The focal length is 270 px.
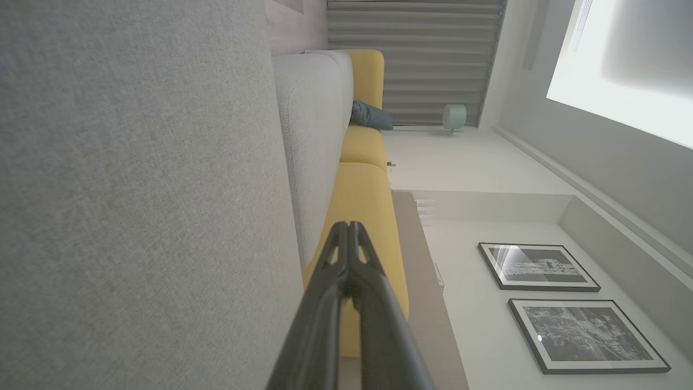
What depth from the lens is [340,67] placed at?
5.105 feet

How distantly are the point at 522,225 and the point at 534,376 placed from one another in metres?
1.331

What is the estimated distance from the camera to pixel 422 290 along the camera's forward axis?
49.07 inches

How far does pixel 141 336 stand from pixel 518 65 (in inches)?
162.75

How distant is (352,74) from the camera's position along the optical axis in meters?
2.359

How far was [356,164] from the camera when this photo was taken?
5.654 feet

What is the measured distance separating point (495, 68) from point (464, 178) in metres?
1.906

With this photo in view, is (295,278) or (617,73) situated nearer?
(295,278)

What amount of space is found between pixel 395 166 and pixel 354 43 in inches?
72.71

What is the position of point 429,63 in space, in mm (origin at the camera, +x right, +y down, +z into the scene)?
(1053, -1807, 3306)

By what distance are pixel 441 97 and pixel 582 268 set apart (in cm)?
263.4

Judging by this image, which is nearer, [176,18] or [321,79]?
[176,18]

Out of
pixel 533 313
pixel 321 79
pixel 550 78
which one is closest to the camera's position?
pixel 321 79

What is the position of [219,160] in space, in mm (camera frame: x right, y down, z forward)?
(-105, -38, 219)

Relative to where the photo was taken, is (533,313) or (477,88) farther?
(477,88)

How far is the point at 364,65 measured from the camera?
2557 mm

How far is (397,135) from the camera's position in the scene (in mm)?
3327

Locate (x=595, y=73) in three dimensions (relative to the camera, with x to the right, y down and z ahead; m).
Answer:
(2.162, -1.152, 2.178)

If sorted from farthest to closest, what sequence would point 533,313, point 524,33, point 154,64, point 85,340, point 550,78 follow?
point 524,33 > point 550,78 > point 533,313 > point 154,64 > point 85,340

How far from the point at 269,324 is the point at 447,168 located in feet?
7.953

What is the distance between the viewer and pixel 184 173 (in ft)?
0.582

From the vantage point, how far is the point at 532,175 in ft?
7.626

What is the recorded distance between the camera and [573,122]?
2.314m
